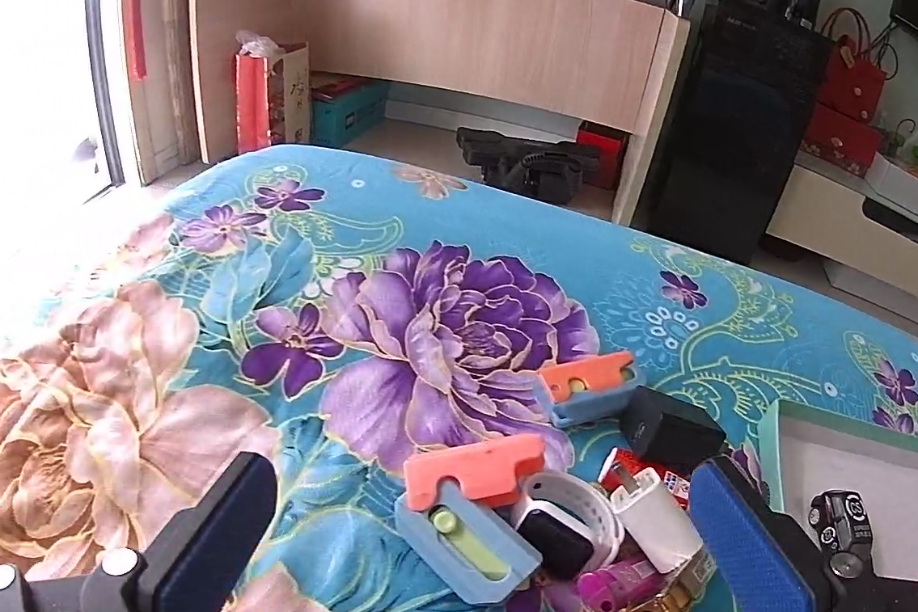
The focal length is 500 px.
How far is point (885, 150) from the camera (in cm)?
119.4
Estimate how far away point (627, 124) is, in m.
1.364
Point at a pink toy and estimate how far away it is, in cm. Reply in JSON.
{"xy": [490, 469], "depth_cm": 22.7}
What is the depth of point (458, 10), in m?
1.284
